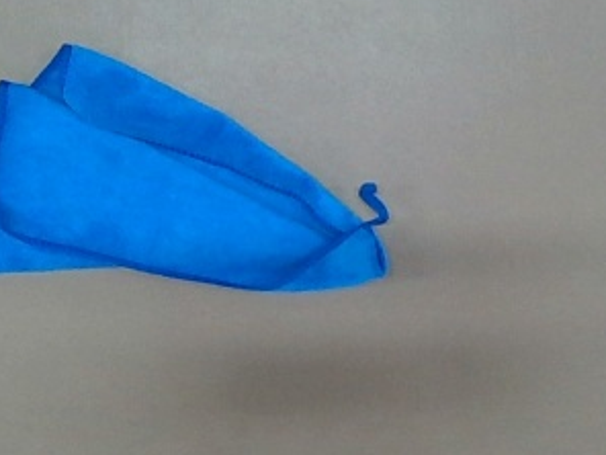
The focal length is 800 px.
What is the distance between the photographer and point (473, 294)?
0.555 metres

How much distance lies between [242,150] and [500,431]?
0.894 ft

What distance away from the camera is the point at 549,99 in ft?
1.759

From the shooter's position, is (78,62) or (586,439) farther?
(586,439)

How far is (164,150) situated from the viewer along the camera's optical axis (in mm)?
542

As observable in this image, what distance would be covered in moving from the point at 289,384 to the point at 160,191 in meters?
0.163

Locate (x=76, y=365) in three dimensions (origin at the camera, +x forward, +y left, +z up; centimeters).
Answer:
(56.2, 16.0, -9.8)

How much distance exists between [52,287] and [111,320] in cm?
4.7

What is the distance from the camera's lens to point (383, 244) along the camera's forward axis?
551mm

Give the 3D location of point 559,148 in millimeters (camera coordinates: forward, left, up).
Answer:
(541, -176, 54)

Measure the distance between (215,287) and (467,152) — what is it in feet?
0.647

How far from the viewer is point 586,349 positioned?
56.0 cm

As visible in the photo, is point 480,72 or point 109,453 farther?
point 109,453

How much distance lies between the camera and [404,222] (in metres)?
0.549

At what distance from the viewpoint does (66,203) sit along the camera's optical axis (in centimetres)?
54.3

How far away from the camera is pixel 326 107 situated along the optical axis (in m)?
0.538

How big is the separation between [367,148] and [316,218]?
0.193 ft

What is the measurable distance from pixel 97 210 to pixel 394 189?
8.02 inches

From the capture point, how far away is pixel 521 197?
0.546 metres

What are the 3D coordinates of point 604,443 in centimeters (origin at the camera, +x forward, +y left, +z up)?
(57.0, -22.0, -15.7)
